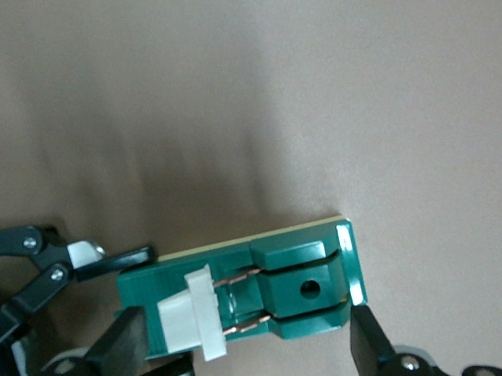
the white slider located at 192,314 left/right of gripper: left
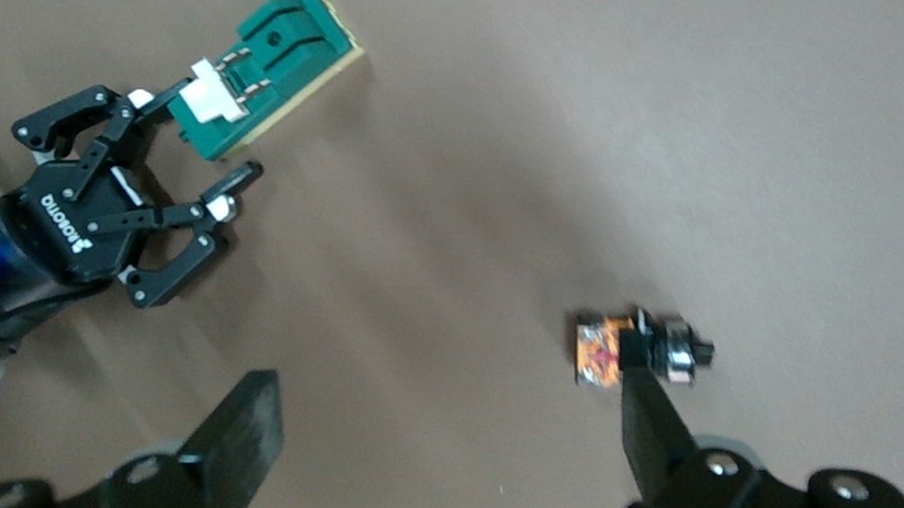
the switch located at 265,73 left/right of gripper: left
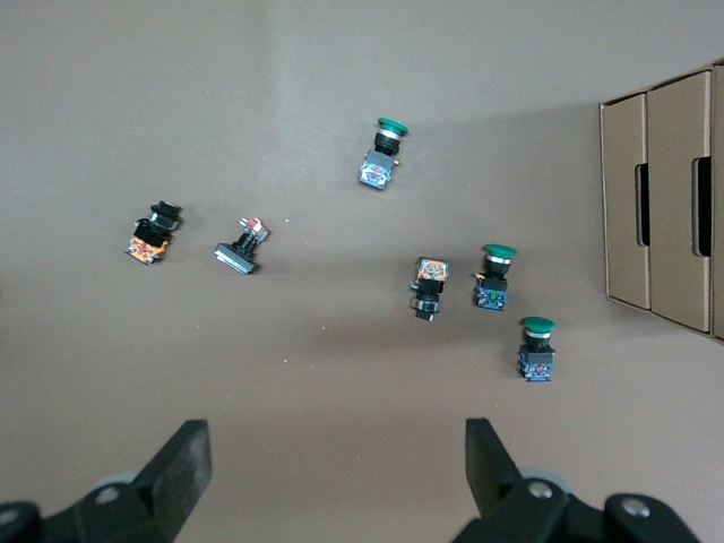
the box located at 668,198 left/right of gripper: right
